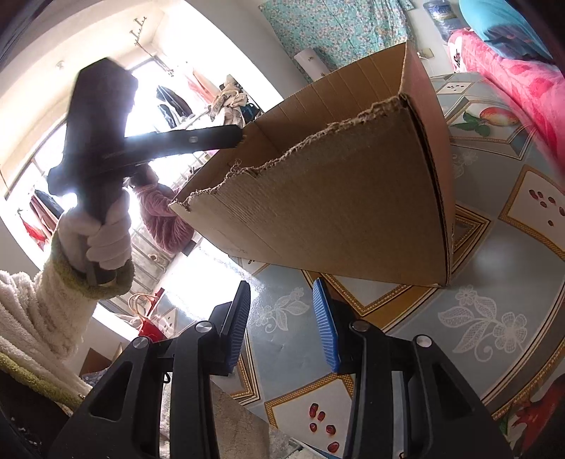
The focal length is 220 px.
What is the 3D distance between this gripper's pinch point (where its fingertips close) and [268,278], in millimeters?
95

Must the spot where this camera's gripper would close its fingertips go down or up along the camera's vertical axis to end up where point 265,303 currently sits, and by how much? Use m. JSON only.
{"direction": "down", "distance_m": 0.030}

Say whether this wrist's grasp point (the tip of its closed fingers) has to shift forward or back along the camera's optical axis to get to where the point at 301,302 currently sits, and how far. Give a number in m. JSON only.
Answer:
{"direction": "forward", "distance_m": 0.044}

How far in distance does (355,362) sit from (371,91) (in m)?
0.277

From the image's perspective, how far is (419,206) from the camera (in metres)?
0.070

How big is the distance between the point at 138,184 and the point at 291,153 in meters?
1.611

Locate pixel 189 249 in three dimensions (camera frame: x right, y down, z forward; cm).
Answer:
(-70.2, 12.5, 159.2)

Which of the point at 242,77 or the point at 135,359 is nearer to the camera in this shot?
the point at 135,359

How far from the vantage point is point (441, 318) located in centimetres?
9.2

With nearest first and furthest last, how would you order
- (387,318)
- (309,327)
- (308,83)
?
1. (387,318)
2. (309,327)
3. (308,83)

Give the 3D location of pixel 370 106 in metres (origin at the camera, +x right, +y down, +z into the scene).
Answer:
(0.116, -0.163, 0.226)

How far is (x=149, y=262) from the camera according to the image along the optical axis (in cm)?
215.2

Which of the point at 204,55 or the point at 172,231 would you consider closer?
the point at 172,231

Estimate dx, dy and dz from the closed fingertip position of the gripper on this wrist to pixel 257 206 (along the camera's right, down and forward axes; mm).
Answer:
(-15, -54, 6)

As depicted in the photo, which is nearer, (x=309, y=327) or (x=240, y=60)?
(x=309, y=327)

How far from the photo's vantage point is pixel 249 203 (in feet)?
0.450

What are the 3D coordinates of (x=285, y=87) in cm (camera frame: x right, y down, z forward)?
(4.7, -126.9, 158.1)

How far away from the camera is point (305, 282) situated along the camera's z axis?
0.186m

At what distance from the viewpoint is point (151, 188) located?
1340 mm

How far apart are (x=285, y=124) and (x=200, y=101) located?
7.612 feet

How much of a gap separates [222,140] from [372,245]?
5.18 inches

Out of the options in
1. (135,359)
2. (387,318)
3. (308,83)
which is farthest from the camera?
(308,83)

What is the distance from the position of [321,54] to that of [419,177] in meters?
2.202

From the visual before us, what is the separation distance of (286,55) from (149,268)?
8.860 feet

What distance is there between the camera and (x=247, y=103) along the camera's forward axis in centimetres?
188.8

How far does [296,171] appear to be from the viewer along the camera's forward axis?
90mm

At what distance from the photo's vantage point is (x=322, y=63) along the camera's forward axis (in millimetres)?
1487
